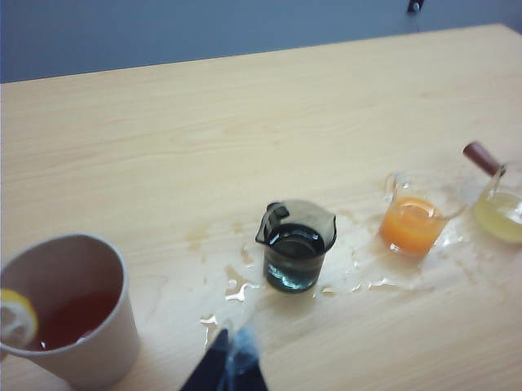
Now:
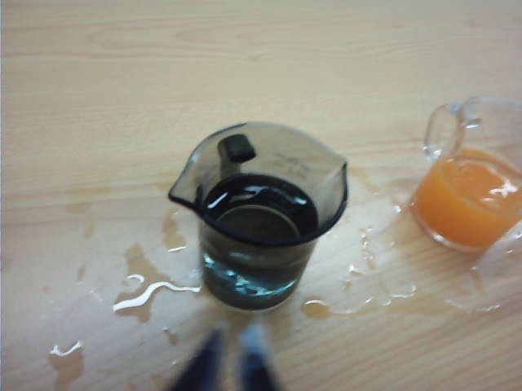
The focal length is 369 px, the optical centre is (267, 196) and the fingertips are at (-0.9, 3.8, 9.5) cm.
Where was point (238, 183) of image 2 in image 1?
[282, 229]
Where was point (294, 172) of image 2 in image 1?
[310, 221]
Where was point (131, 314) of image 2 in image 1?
[235, 299]
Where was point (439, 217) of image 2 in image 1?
[394, 237]
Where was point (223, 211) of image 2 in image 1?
[275, 243]
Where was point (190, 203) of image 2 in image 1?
[263, 241]
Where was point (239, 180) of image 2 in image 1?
[282, 228]
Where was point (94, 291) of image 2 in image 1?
[214, 289]
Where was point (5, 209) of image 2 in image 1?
[156, 251]
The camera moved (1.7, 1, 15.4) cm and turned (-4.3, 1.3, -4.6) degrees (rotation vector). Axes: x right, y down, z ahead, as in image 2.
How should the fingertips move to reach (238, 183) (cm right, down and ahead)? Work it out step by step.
In image 1: (282, 229)
Lens distortion: small
Corrected for the turn = (282, 229) rotated by (4.3, -1.3, 4.6) degrees = (272, 202)
Disparity in x = 272 - 238 = 34 px
Pixels from centre = 272 - 267 = 5 px
Depth = (focal length · move right - pixels from centre · move ahead) / disparity = (369 · 1.7 - 5 · 15.4) / 34 = (627.3 - 77) / 34 = 550.3 / 34 = 16.2 cm
Right of the camera = (x - centre x) · depth / focal length = (238 - 267) · 16.2 / 369 = -1.3 cm
Down from the camera = (y - centre y) · depth / focal length = (183 - 196) · 16.2 / 369 = -0.6 cm
From the fingertips = (right, down, depth) - fingertips = (-1.3, -0.6, 16.2) - (-0.9, 3.8, 9.5) = (-0.4, -4.4, 6.7) cm
If I closed now, would that point be between the fingertips? no
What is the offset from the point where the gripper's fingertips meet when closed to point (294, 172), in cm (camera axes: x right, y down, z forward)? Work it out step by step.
In image 1: (310, 221)
Lens distortion: small
Corrected for the turn = (310, 221) rotated by (4.3, -1.3, 4.6) degrees = (300, 196)
Disparity in y = 196 - 172 = 24 px
Pixels from centre = 196 - 196 = 0 px
Depth = (focal length · move down - pixels from centre · move ahead) / disparity = (369 · 1 - 0 · 15.4) / 24 = (369 - 0) / 24 = 369 / 24 = 15.4 cm
Right of the camera = (x - centre x) · depth / focal length = (294 - 267) · 15.4 / 369 = 1.1 cm
Down from the camera = (y - centre y) · depth / focal length = (172 - 196) · 15.4 / 369 = -1.0 cm
From the fingertips = (right, down, depth) - fingertips = (1.1, -1.0, 15.4) - (-0.9, 3.8, 9.5) = (2.0, -4.8, 5.9) cm
If I closed now, would that point be between the fingertips? no
